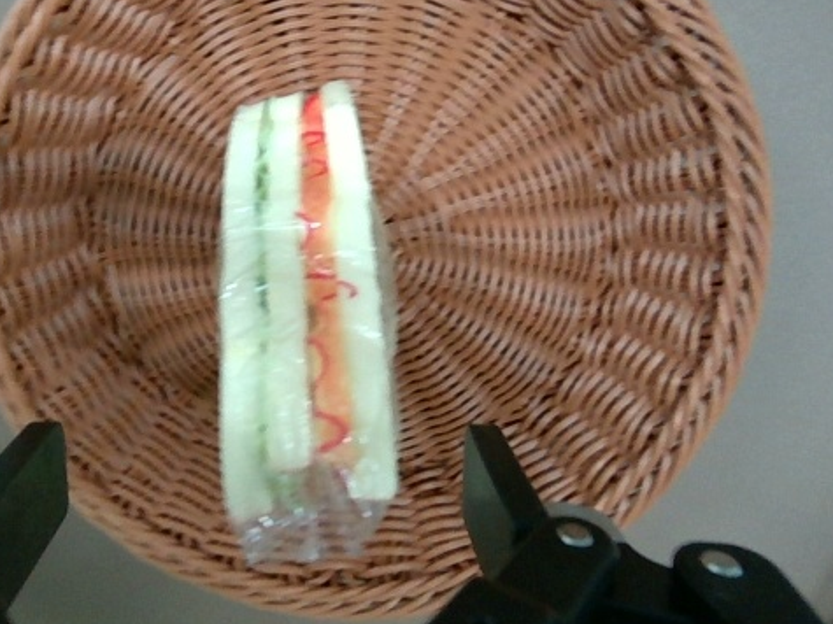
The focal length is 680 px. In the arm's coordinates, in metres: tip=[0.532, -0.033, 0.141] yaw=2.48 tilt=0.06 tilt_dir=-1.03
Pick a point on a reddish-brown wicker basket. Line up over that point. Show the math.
Reddish-brown wicker basket: pixel (579, 139)
Going straight down, the gripper lands at: (282, 391)
Offset right in the picture ~ 0.110 m
Offset up in the picture ~ 0.067 m
Picture right, in the arm's axes = (cos(yaw), sin(yaw)) = (cos(2.48), sin(2.48)) = (-0.789, 0.614)
Picture up, in the arm's axes = (-sin(yaw), cos(yaw)) = (-0.614, -0.789)
Move = offset right * picture right + offset up * picture up = 0.110 * (-0.789, 0.614) + 0.067 * (-0.614, -0.789) = (-0.128, 0.015) m
Target = tip + move = (0.532, -0.033) + (-0.128, 0.015) = (0.404, -0.018) m
Length of the move = sqrt((-0.128)**2 + 0.015**2) = 0.129 m
Already lined up (within 0.02 m)? 0.129 >= 0.02, so no
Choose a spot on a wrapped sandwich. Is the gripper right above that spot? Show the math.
Wrapped sandwich: pixel (302, 316)
Going straight down, the gripper lands at: (282, 391)
Offset right in the picture ~ 0.004 m
Offset up in the picture ~ 0.017 m
Picture right, in the arm's axes = (cos(yaw), sin(yaw)) = (cos(2.48), sin(2.48)) = (-0.789, 0.614)
Picture up, in the arm's axes = (-sin(yaw), cos(yaw)) = (-0.614, -0.789)
Move = offset right * picture right + offset up * picture up = 0.004 * (-0.789, 0.614) + 0.017 * (-0.614, -0.789) = (-0.014, -0.011) m
Target = tip + move = (0.532, -0.033) + (-0.014, -0.011) = (0.518, -0.044) m
Length of the move = sqrt((-0.014)**2 + (-0.011)**2) = 0.018 m
Lined up (within 0.02 m)? 0.018 < 0.02, so yes
